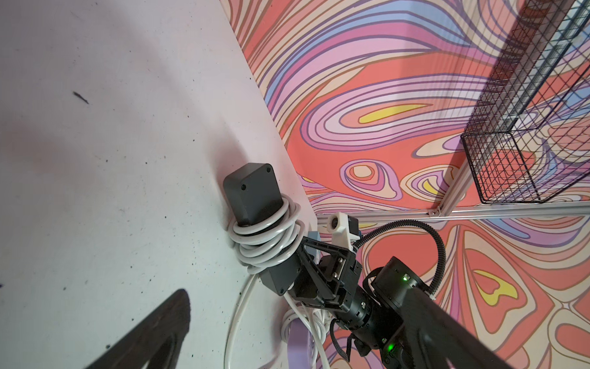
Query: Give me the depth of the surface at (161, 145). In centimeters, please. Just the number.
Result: 17.6
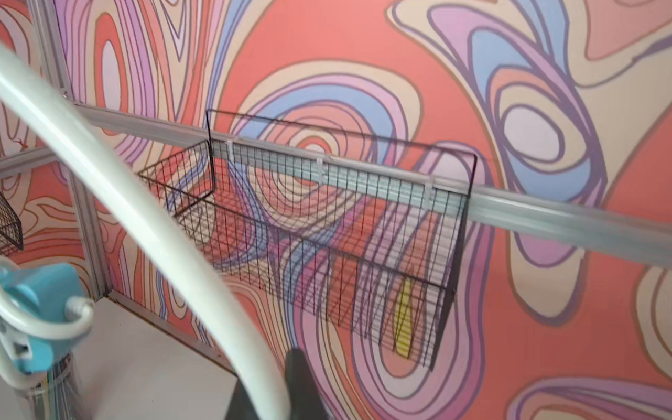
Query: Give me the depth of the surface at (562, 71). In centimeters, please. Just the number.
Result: 38.2
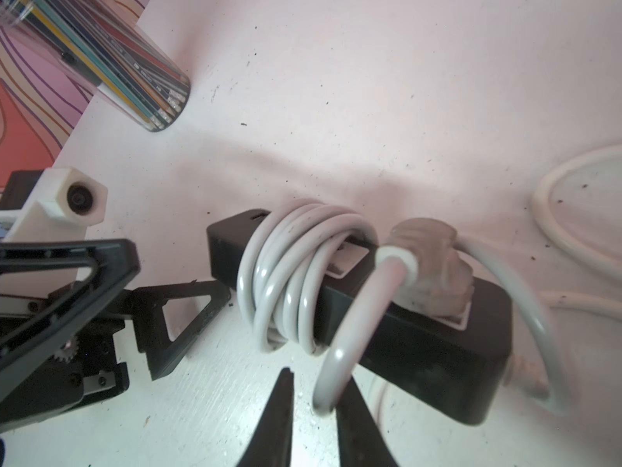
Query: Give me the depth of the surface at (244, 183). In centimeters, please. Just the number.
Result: 24.4
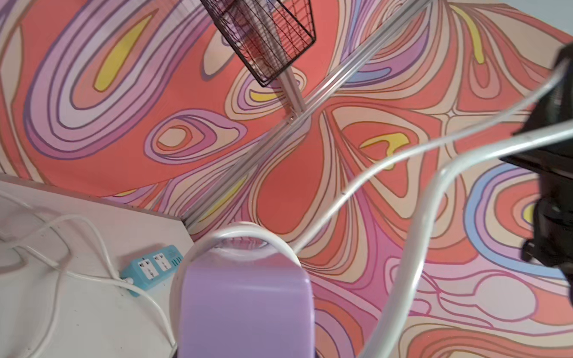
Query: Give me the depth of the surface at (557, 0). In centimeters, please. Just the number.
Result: 73.8
